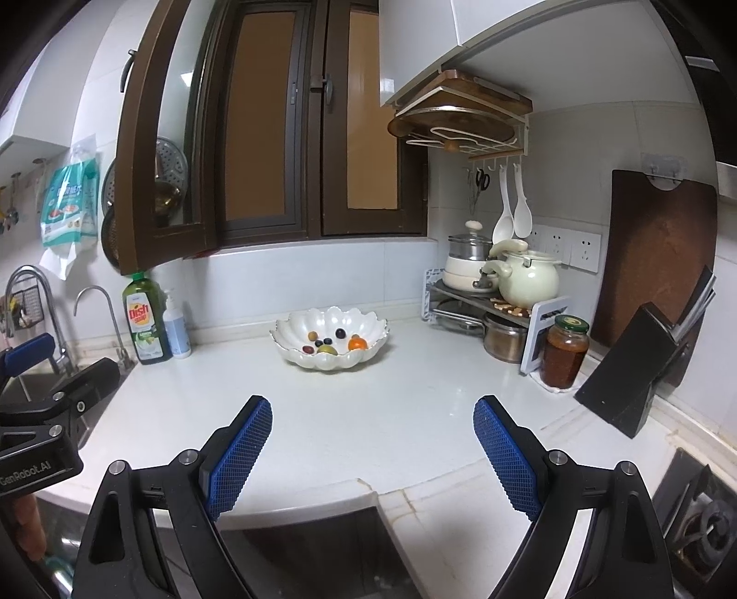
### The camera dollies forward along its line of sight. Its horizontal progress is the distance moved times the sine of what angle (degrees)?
73 deg

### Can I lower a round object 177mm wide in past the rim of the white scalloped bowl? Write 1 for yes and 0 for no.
1

